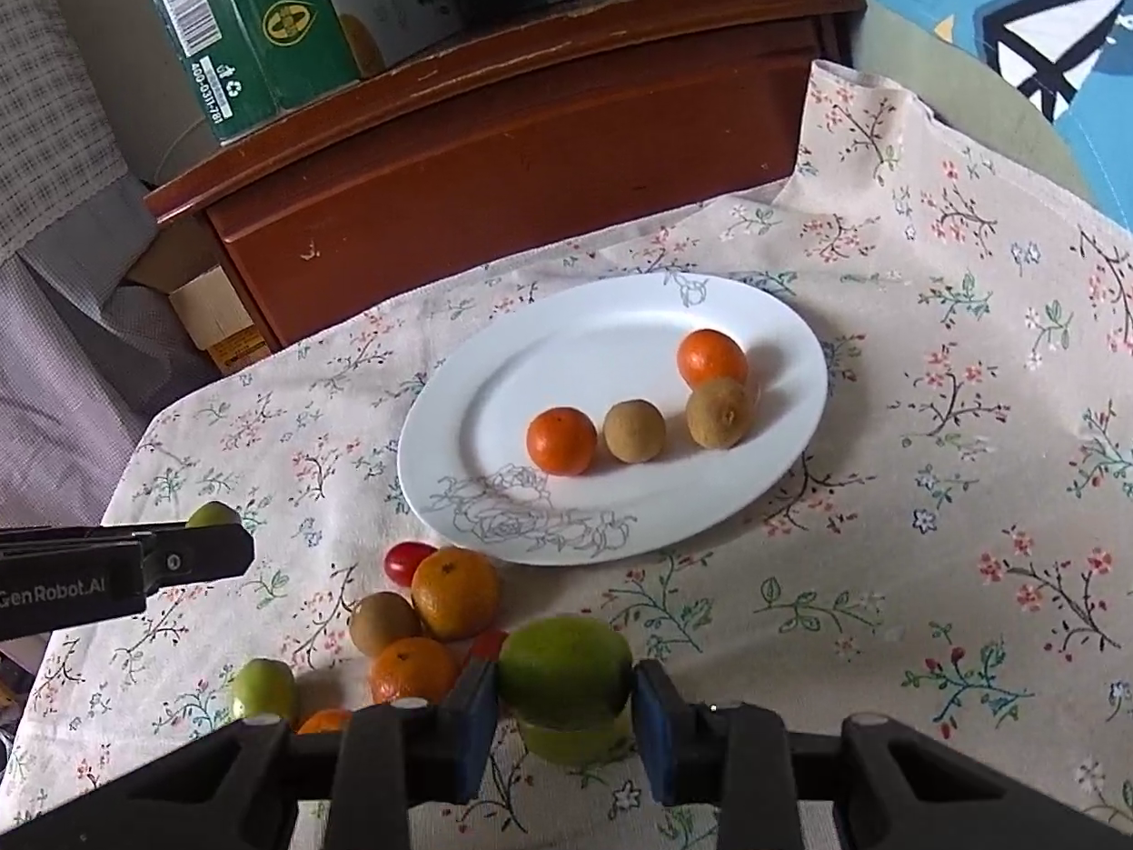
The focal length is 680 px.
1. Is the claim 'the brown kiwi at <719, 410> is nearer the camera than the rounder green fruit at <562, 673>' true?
no
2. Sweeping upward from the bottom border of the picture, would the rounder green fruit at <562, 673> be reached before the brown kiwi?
yes
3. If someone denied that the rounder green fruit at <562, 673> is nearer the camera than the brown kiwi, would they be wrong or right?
wrong
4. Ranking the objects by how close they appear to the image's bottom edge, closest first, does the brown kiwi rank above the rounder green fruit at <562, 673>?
no
